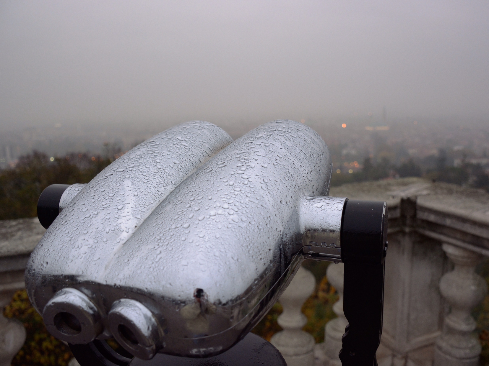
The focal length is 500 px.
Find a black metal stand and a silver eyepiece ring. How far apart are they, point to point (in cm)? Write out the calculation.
Black metal stand: at (265, 354), depth ≈ 77.1 cm
Silver eyepiece ring: at (72, 317), depth ≈ 58.8 cm
Offset in the image plane ≈ 25.1 cm
Depth offset = 77.1 - 58.8 = 18.3 cm
Distance = √(offset in the image plane² + depth offset²) = √(25.1² + 18.3²) = 31.1 cm
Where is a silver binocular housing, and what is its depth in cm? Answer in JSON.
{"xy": [184, 238], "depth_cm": 56.5}
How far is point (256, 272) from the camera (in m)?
0.578
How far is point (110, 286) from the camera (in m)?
0.561
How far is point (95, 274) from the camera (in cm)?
57.3
